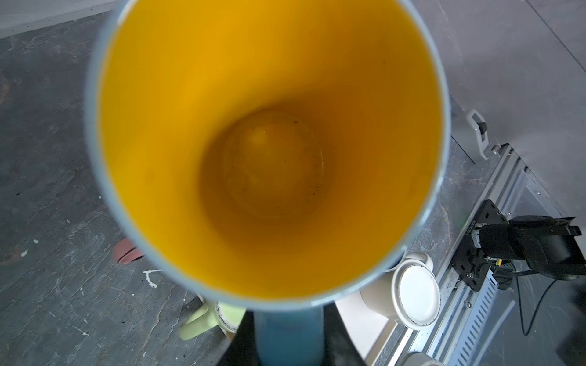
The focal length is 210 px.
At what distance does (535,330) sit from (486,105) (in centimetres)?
50.2

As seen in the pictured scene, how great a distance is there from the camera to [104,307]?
0.246 metres

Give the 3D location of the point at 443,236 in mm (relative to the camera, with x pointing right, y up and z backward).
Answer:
(306, -120, -419)

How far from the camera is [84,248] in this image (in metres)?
0.255

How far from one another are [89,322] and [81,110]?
0.857 feet

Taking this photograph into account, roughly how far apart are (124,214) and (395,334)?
0.427 meters

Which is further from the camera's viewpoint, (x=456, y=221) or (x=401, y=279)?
(x=456, y=221)

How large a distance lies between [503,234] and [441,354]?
0.774ft

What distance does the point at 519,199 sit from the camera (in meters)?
0.522

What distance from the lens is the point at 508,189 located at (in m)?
0.522

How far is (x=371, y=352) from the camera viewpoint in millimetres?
315

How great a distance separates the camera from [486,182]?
19.90 inches

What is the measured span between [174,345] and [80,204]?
0.679ft

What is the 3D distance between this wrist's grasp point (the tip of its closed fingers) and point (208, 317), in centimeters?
14.7

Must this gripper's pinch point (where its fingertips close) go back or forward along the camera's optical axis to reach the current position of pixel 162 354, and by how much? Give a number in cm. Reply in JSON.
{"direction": "forward", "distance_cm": 15.6}

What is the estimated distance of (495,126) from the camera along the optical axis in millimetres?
579

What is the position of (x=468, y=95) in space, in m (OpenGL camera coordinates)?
(0.501, 0.209, -0.585)

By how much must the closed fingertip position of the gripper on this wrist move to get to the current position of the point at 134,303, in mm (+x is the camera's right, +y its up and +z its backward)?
(-196, -100, -161)

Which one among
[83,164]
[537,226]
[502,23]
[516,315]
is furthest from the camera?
[502,23]

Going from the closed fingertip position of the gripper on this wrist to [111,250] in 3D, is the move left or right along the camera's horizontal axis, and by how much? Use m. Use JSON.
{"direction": "left", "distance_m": 0.231}

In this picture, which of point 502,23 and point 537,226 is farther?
point 502,23

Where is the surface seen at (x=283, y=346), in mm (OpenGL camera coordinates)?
(-3, -44, -55)

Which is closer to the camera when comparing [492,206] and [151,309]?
[151,309]

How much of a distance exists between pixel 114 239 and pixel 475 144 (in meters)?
0.720

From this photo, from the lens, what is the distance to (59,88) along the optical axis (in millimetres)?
292

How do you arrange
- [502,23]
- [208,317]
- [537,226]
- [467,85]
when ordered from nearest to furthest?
[208,317], [537,226], [502,23], [467,85]

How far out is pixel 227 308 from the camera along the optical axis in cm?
19.0
